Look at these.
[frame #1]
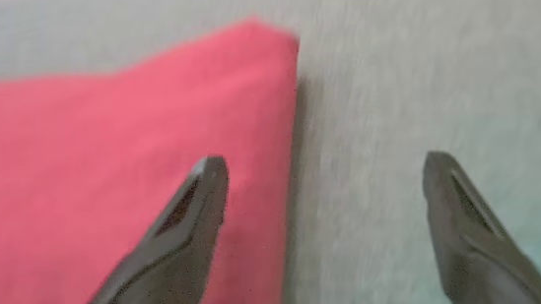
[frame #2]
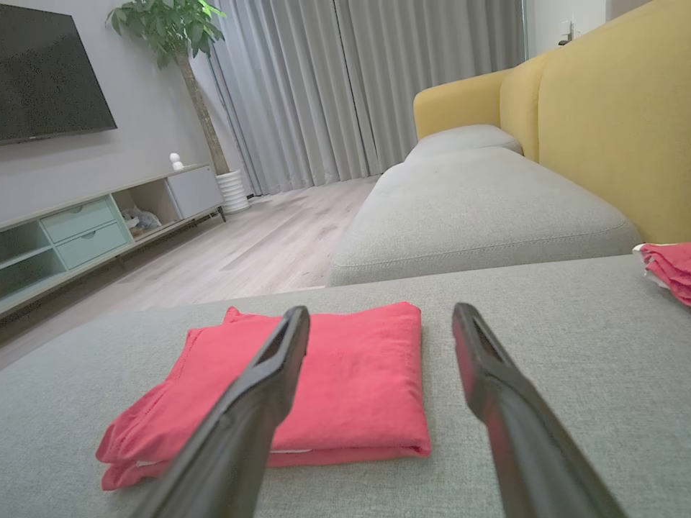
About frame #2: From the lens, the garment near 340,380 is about 22 cm away.
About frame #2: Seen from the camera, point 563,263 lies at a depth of 39 cm.
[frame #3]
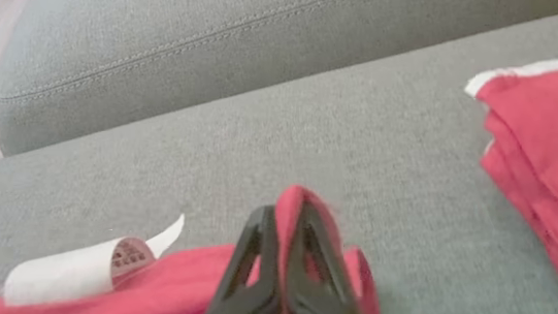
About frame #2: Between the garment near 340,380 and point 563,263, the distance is 31 cm.
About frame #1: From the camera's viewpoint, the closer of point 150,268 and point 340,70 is point 150,268.
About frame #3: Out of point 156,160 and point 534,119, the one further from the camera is point 156,160.
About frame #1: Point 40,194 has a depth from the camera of 13 cm.
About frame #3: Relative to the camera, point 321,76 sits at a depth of 31 cm.
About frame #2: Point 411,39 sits 320 cm from the camera.
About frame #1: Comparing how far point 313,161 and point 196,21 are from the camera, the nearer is point 313,161.
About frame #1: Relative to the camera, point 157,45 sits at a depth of 21 cm.
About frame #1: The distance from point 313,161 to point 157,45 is 11 cm.
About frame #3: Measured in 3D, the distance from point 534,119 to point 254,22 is 31 cm.
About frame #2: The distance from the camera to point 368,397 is 21 cm.
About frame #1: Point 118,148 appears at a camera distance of 13 cm.
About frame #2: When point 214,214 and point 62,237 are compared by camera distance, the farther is point 214,214.
